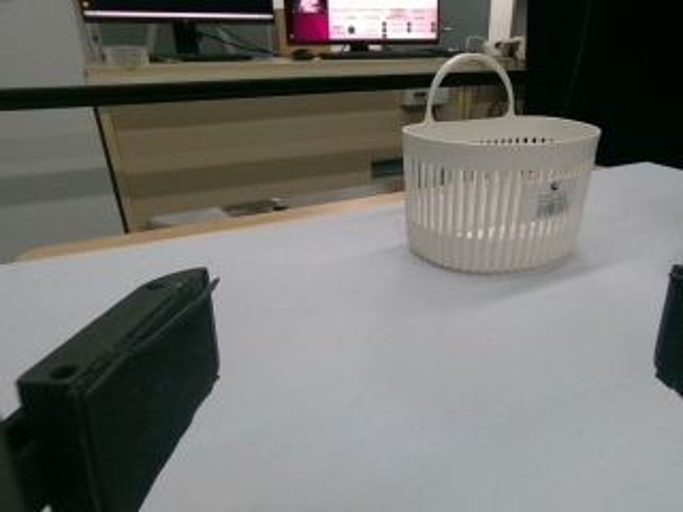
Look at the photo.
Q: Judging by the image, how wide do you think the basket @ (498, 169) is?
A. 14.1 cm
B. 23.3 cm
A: A.
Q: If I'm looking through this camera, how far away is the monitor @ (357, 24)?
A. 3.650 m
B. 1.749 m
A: B.
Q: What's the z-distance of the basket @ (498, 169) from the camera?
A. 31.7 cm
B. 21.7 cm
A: A.
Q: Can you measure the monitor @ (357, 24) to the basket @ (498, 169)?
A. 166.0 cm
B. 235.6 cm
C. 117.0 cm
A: A.
